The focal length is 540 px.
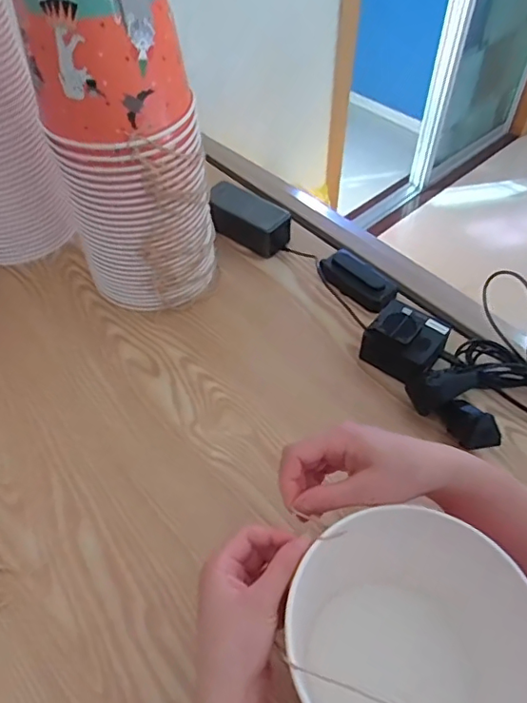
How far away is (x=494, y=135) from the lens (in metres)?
2.31

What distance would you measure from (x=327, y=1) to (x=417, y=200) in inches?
36.87

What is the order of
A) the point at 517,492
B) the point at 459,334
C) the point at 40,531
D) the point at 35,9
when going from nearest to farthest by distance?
the point at 517,492, the point at 35,9, the point at 40,531, the point at 459,334

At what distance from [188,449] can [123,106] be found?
13.32 inches

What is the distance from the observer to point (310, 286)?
71.7 centimetres

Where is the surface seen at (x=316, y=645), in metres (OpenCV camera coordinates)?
(0.045, 0.251, 0.456)

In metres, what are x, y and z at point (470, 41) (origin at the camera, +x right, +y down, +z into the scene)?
(0.761, -1.139, 2.013)

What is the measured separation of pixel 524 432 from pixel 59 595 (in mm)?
488

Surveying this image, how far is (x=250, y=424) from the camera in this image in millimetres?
585

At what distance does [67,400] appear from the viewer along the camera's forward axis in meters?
0.60

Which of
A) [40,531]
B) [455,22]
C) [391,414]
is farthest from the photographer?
[455,22]

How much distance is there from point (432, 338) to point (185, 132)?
13.69 inches

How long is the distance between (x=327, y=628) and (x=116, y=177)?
472 millimetres

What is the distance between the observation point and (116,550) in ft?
1.63

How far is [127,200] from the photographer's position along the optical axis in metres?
0.57

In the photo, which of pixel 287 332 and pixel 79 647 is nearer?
pixel 79 647

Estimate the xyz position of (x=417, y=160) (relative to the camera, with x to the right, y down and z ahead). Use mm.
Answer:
(590, -732, 2092)

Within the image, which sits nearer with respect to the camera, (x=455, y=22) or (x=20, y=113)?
(x=20, y=113)

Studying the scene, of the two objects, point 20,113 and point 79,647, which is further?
point 20,113

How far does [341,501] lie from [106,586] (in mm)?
239

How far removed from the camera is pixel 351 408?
0.60 m

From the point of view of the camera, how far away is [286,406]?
59.9 centimetres

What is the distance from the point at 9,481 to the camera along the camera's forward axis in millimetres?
540
